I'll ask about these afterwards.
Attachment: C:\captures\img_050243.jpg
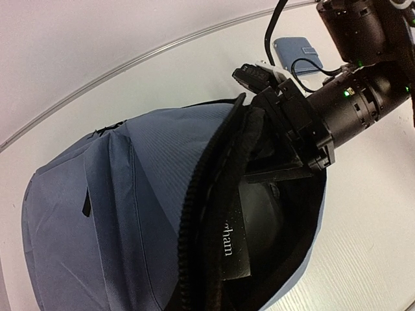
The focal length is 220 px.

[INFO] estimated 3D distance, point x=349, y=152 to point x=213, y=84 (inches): 11.1
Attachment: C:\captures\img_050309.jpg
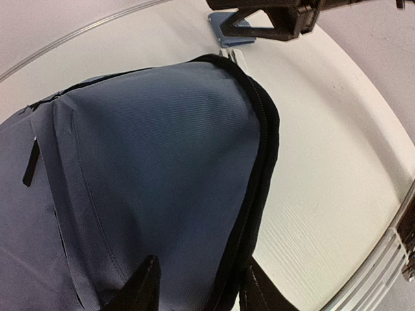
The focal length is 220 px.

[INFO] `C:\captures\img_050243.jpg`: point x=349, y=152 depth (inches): 12.5
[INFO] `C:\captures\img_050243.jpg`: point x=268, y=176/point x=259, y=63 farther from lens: point x=259, y=63
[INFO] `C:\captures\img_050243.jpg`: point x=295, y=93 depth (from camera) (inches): 6.4
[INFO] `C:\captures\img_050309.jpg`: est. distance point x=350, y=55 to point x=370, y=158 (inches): 11.8
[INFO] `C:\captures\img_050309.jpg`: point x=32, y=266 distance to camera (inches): 5.9
